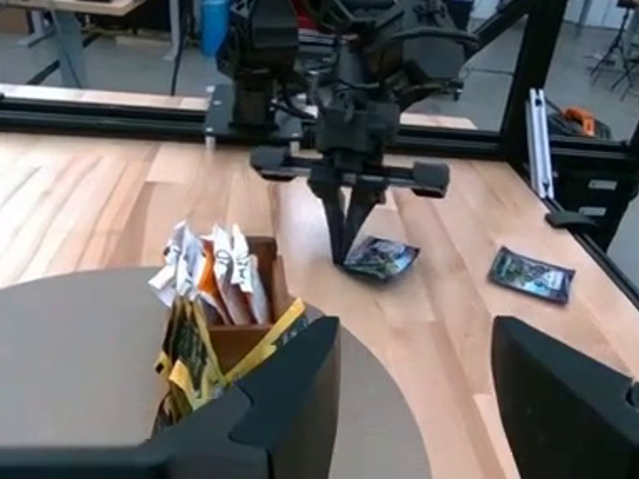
point (291, 7) vs point (312, 171) farther: point (291, 7)
point (374, 256) depth (inches): 20
depth reading for point (281, 319) (inches): 13
nearer to lens (point (10, 219) / point (179, 297)): point (179, 297)
point (214, 439) → point (374, 256) length (inches): 18
est. distance point (179, 297) to point (291, 7) (inches): 17
